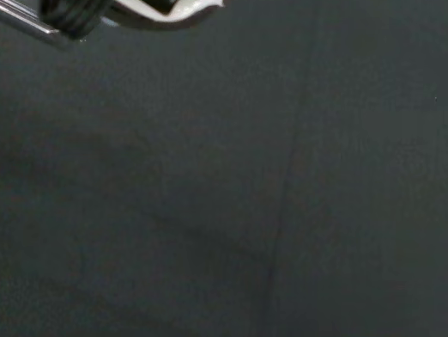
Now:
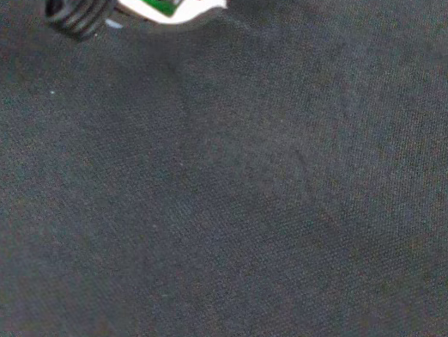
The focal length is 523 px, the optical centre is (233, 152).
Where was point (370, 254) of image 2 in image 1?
[156, 325]
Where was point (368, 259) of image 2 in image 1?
[155, 327]
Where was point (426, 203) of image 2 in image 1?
[183, 302]
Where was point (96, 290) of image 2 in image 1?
out of view
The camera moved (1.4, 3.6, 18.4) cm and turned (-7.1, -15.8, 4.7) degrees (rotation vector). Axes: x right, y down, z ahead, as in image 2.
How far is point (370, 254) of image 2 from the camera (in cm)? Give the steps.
In image 1: (156, 325)
Lens distortion: small
Corrected for the turn = (156, 325) rotated by (7.1, 15.8, -4.7) degrees = (313, 255)
Disparity in x = 313 - 370 = -57 px
Pixels from centre = 313 - 233 = 80 px
Depth = (focal length · move right - pixels from centre · move ahead) / disparity = (523 · 1.4 - 80 · 18.4) / (-57) = (732.2 - 1472) / (-57) = -739.8 / (-57) = 13.0 cm
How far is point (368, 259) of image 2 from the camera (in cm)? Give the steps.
In image 1: (155, 327)
Lens distortion: small
Corrected for the turn = (155, 327) rotated by (7.1, 15.8, -4.7) degrees = (312, 257)
Disparity in x = 312 - 368 = -56 px
Pixels from centre = 312 - 233 = 79 px
Depth = (focal length · move right - pixels from centre · move ahead) / disparity = (523 · 1.4 - 79 · 18.4) / (-56) = (732.2 - 1453.6) / (-56) = -721.4 / (-56) = 12.9 cm
